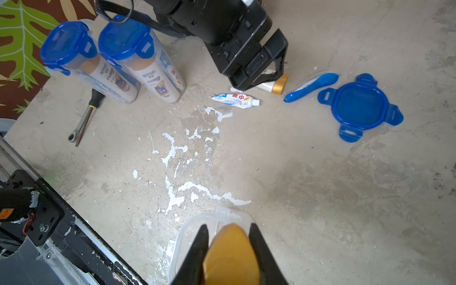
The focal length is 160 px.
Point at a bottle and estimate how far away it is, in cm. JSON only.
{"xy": [130, 46], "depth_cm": 23.1}
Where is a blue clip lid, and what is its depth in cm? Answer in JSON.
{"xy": [68, 40], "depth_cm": 26.6}
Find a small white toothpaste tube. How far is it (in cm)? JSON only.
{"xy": [243, 101], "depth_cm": 32.3}
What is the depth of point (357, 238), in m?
0.236
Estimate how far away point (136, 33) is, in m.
0.236
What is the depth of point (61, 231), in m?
0.334
